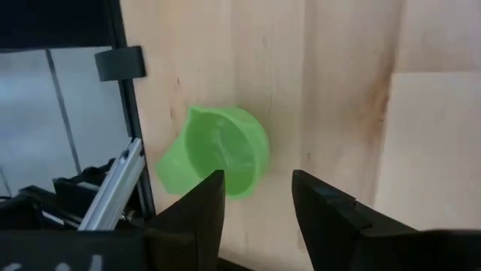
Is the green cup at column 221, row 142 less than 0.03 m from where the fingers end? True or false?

False.

